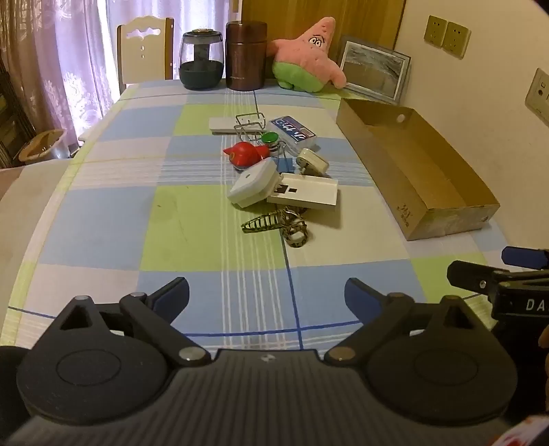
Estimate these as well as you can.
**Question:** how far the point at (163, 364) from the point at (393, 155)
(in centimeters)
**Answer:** The direct distance between the point at (163, 364) and the point at (393, 155) works out to 53.5 centimeters.

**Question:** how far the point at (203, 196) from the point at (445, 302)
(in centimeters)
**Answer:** The direct distance between the point at (203, 196) and the point at (445, 302) works out to 32.9 centimeters.

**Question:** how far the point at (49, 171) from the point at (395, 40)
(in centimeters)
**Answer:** The direct distance between the point at (49, 171) and the point at (395, 40) works out to 136.3 centimeters.

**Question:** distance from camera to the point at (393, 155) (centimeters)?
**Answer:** From where the picture was taken, the point at (393, 155) is about 47.3 centimeters away.

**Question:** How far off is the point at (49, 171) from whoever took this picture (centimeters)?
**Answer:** The point at (49, 171) appears at a camera distance of 73.9 centimeters.

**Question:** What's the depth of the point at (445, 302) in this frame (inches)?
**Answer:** The camera is separated from the point at (445, 302) by 3.0 inches.

